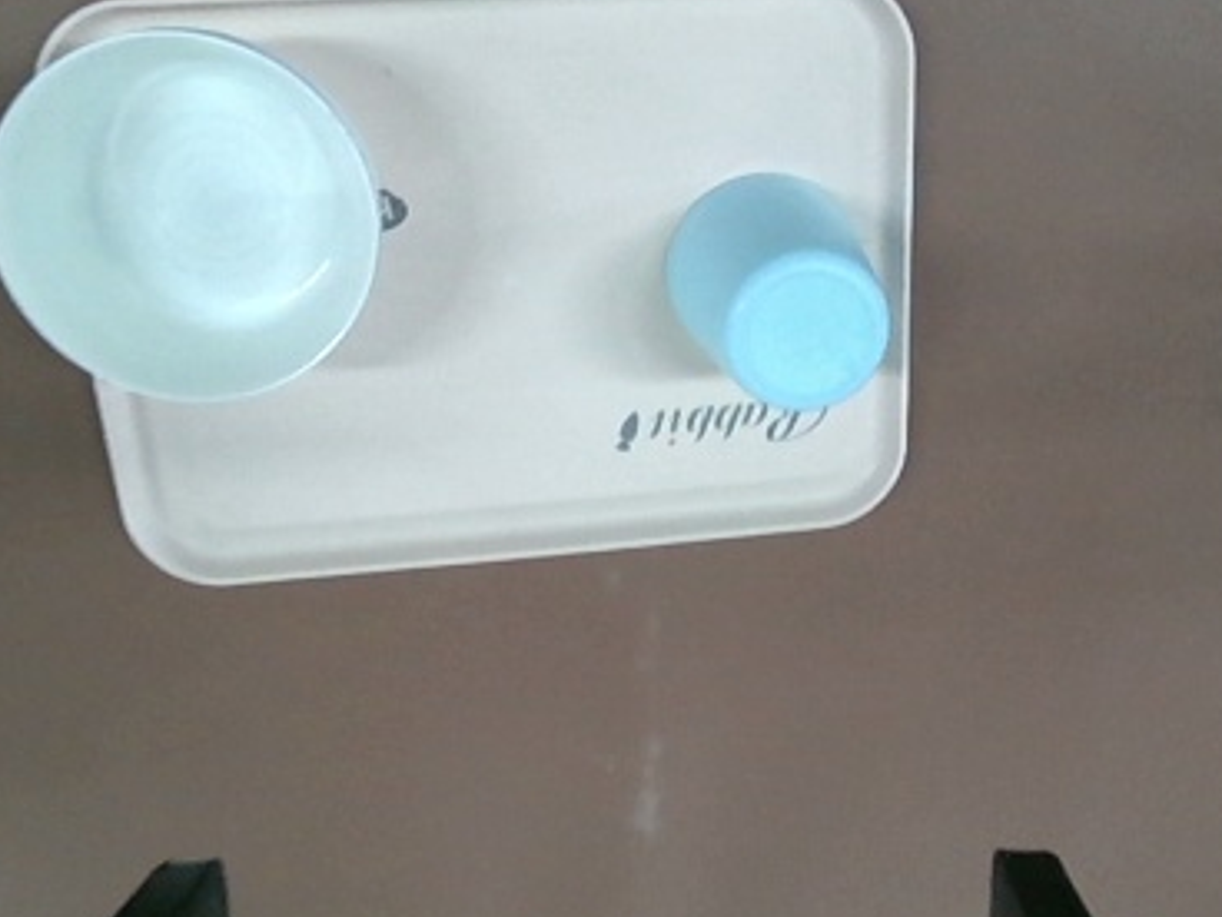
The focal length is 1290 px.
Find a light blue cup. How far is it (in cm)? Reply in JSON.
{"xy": [772, 280], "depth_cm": 40.9}
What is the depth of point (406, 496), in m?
0.51
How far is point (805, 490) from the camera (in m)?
0.53
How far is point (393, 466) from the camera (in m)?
0.50
